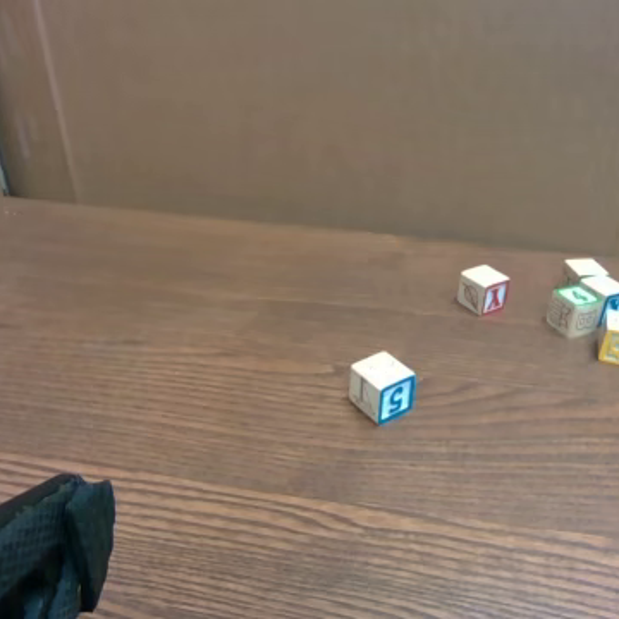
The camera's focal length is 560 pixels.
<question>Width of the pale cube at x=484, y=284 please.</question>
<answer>The estimated width of the pale cube at x=484, y=284 is 40 millimetres.</answer>
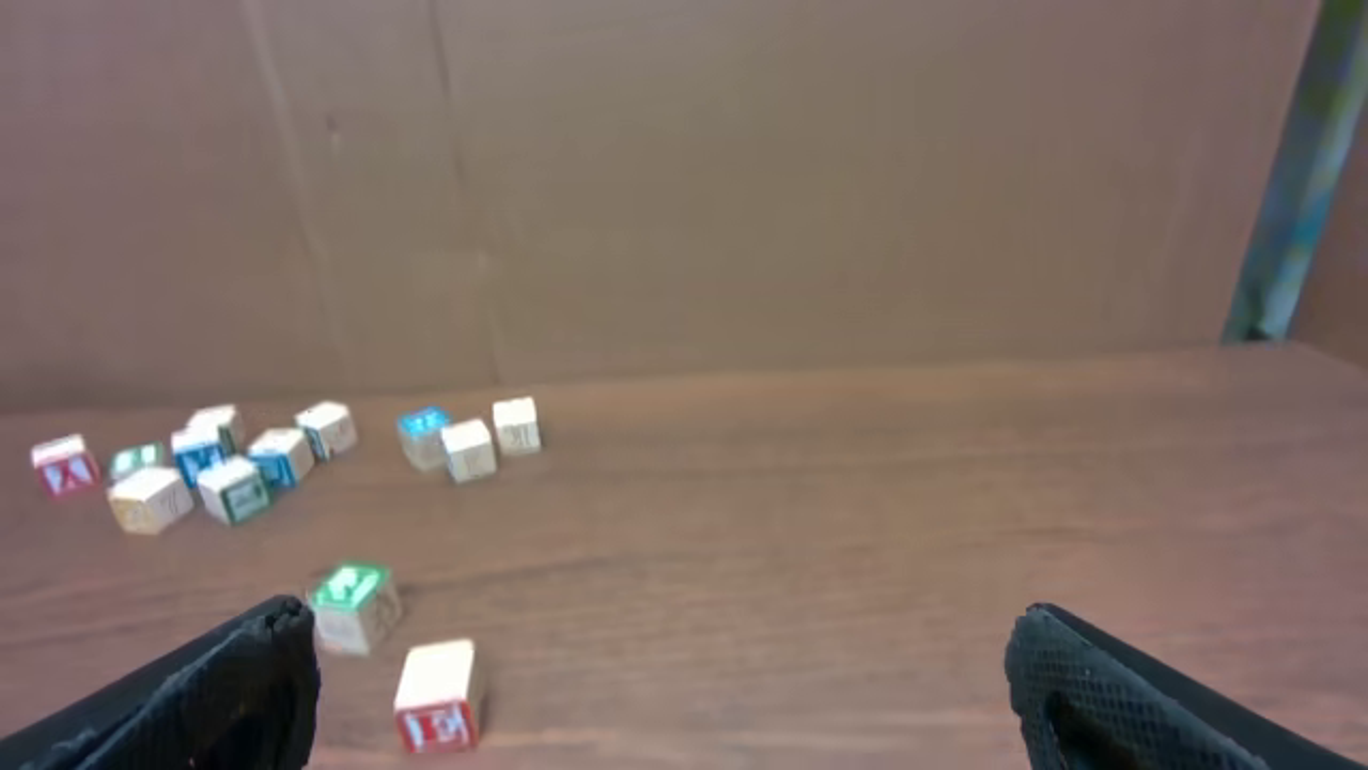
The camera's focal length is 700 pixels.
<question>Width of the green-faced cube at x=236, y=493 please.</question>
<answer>The estimated width of the green-faced cube at x=236, y=493 is 41 millimetres.</answer>
